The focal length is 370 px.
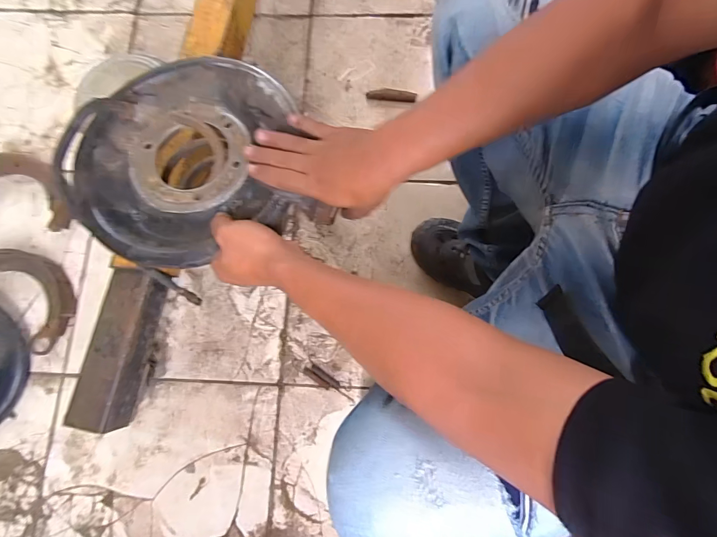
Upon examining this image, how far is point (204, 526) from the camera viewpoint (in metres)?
0.614

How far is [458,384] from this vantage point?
0.735 feet

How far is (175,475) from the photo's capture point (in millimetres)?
628

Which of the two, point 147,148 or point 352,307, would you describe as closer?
point 352,307

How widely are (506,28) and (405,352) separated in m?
0.369

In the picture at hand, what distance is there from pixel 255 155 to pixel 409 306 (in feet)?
0.810

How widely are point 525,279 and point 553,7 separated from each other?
0.726 feet

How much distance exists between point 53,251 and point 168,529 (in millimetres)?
554

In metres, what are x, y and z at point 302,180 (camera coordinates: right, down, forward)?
(-0.059, -0.093, 0.387)

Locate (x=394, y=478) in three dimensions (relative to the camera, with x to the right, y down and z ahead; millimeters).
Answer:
(23, 133, 232)

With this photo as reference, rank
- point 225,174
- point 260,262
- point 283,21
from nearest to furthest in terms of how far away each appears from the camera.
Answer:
point 260,262
point 225,174
point 283,21

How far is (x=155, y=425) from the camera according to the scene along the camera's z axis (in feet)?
2.127

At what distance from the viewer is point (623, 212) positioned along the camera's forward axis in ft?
1.084

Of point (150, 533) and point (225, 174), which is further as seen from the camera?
point (150, 533)

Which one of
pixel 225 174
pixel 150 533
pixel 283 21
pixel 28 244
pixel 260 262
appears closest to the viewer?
pixel 260 262

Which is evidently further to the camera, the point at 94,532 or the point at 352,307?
the point at 94,532

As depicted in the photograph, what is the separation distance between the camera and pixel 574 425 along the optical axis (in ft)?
0.592

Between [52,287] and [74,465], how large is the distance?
312 millimetres

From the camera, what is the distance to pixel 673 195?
246 millimetres

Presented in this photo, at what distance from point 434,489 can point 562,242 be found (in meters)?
0.256

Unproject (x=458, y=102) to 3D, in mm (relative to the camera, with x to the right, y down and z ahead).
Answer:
(79, -131, 290)

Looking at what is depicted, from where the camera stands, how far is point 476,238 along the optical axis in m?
0.536

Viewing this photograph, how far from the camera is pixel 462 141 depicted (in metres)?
0.307
